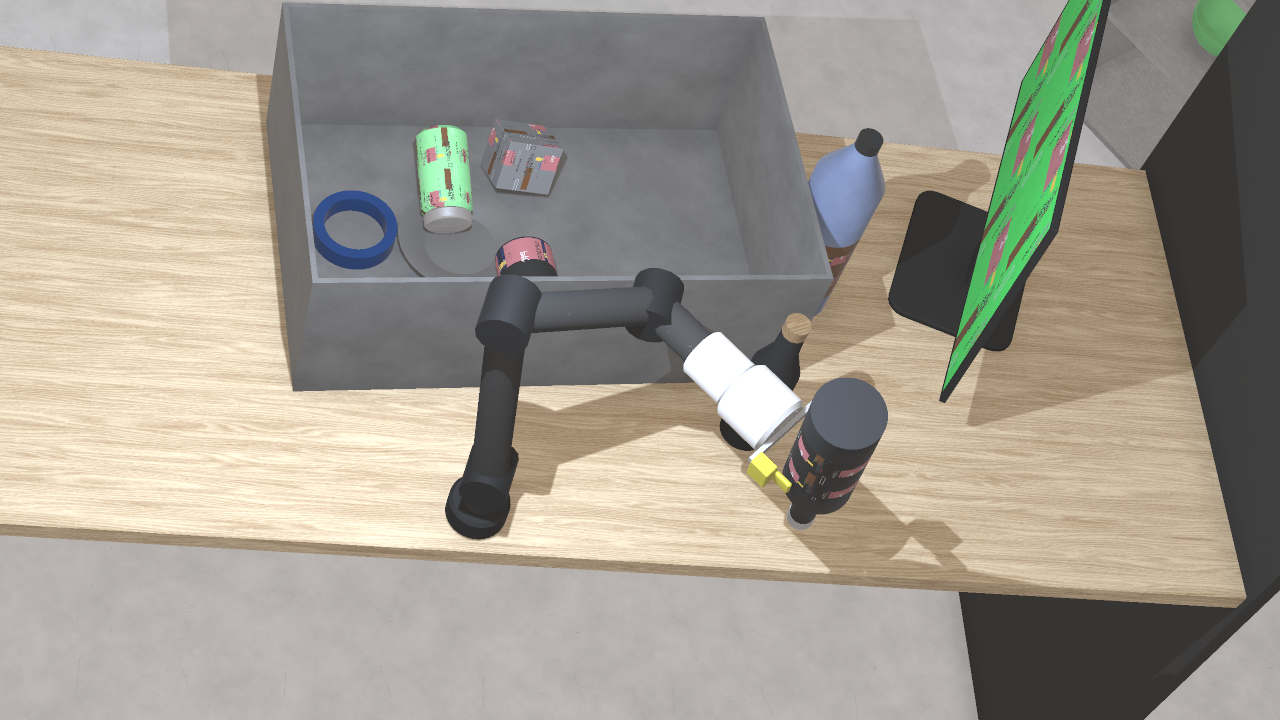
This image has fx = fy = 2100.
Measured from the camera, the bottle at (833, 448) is 2.03 m away.
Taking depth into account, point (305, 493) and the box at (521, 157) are 0.52 m apart.
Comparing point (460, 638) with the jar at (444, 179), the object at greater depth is point (460, 638).
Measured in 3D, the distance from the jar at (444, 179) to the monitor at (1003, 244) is 0.68 m.
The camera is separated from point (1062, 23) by 2.71 m.
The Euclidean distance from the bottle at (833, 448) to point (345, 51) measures 0.88 m.
